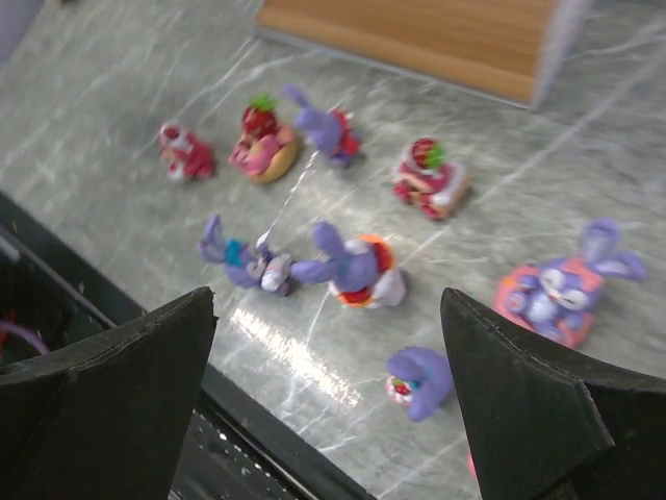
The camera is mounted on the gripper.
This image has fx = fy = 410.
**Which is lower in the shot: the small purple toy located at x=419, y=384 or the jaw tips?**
the small purple toy located at x=419, y=384

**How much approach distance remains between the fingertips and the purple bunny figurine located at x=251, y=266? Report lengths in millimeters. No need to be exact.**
110 mm

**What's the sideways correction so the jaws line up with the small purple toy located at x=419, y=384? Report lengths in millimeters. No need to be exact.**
right 53 mm

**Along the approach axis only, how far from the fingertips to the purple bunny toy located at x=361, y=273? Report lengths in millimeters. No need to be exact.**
76 mm

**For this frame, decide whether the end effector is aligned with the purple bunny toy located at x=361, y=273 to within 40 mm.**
no

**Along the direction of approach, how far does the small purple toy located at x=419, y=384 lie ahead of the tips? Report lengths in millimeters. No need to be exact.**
14 mm

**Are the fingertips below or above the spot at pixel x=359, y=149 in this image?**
below

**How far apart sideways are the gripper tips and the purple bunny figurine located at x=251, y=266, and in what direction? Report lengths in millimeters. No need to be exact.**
left 65 mm

